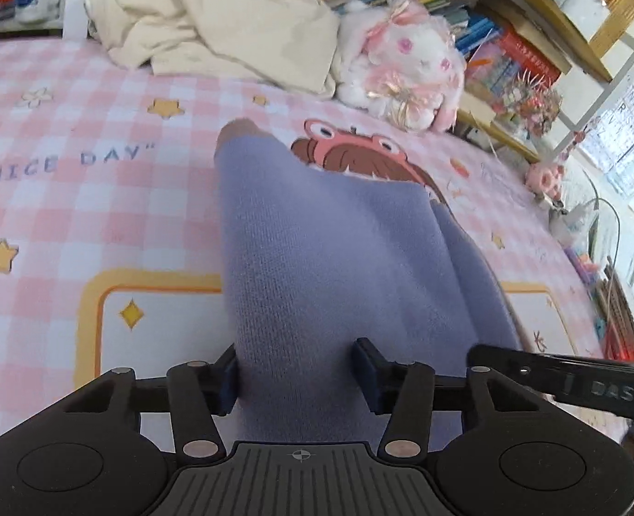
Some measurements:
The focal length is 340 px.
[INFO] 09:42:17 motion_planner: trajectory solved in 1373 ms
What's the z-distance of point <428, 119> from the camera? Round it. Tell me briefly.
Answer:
In camera coordinates, point <428, 119> has a depth of 46 centimeters.
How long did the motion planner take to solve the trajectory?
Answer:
1373 ms
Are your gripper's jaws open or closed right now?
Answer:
The jaws are open, with a wide gap between them.
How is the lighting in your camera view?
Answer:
Bright, with a washed-out window at the right
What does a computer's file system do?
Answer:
It organises how data is stored, named and retrieved on a storage device.
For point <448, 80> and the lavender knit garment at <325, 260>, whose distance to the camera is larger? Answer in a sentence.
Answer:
Between point <448, 80> and the lavender knit garment at <325, 260>, the object deeper in the scene is point <448, 80>.
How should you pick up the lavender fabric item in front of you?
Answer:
Pinch a fold of the soft fabric gently and lift it slowly so it doesn't snag or drag the sheet beneath.
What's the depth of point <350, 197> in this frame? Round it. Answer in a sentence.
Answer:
By my estimate, point <350, 197> is 20 centimeters from the camera.
